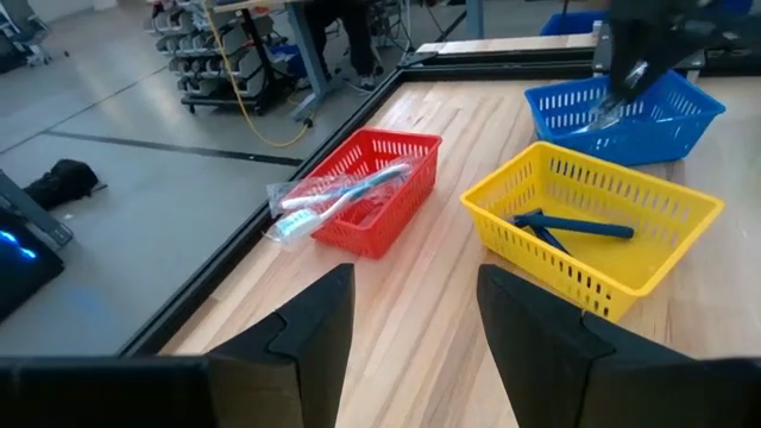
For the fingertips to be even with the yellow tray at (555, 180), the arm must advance 0.259 meters.
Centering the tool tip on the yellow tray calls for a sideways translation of 0.153 meters to the right.
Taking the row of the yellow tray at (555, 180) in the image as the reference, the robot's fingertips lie below it.
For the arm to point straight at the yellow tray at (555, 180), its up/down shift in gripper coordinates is 0.036 meters down.
